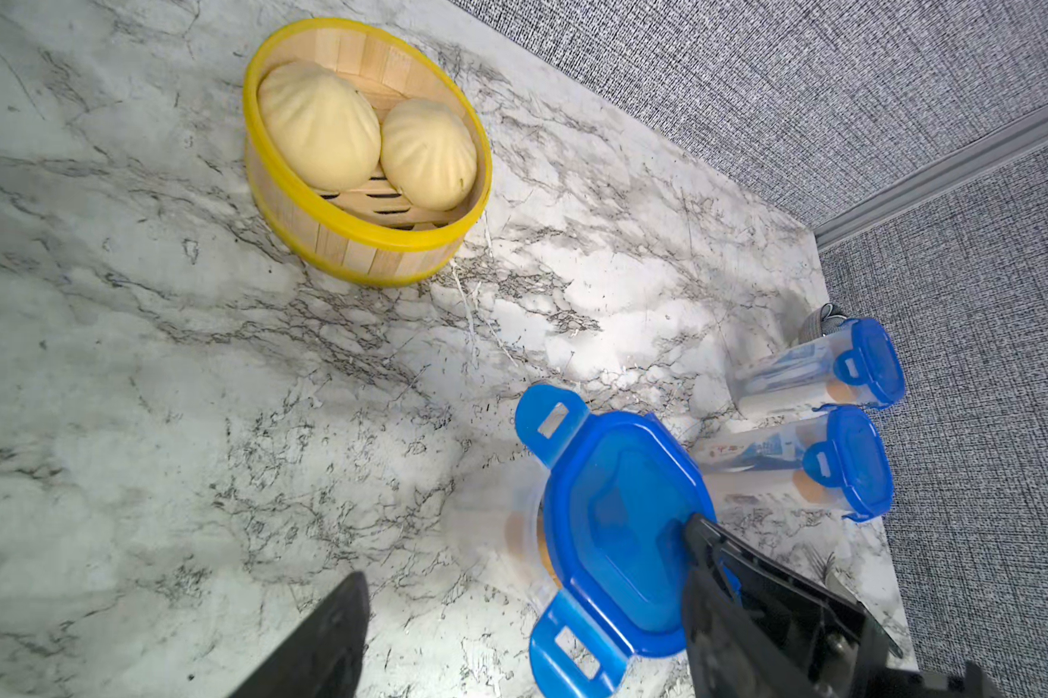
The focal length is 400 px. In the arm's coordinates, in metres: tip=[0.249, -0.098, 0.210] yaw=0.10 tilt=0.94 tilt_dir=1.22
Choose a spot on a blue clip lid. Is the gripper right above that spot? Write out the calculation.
Blue clip lid: pixel (867, 365)
Spot straight below the gripper: (359, 542)
Offset right in the picture ~ 0.413 m
Offset up in the picture ~ 0.141 m
Picture right, in the arm's axes = (cos(yaw), sin(yaw)) = (cos(0.10), sin(0.10)) = (0.995, 0.100)
Picture up, in the arm's axes = (-sin(yaw), cos(yaw)) = (-0.100, 0.995)
Move = offset right * picture right + offset up * picture up = 0.413 * (0.995, 0.100) + 0.141 * (-0.100, 0.995) = (0.397, 0.182) m
Target = tip + move = (0.249, -0.098) + (0.397, 0.182) = (0.646, 0.084) m
Distance to move = sqrt(0.397**2 + 0.182**2) = 0.437 m
Lined up (within 0.02 m)? 0.437 >= 0.02, so no
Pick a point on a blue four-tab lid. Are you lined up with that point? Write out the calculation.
Blue four-tab lid: pixel (625, 491)
Spot straight below the gripper: (359, 542)
Offset right in the picture ~ 0.067 m
Offset up in the picture ~ 0.023 m
Picture right, in the arm's axes = (cos(yaw), sin(yaw)) = (cos(0.10), sin(0.10)) = (0.995, 0.100)
Picture up, in the arm's axes = (-sin(yaw), cos(yaw)) = (-0.100, 0.995)
Move = offset right * picture right + offset up * picture up = 0.067 * (0.995, 0.100) + 0.023 * (-0.100, 0.995) = (0.064, 0.030) m
Target = tip + move = (0.249, -0.098) + (0.064, 0.030) = (0.313, -0.068) m
Distance to move = sqrt(0.064**2 + 0.030**2) = 0.071 m
Lined up (within 0.02 m)? 0.071 >= 0.02, so no
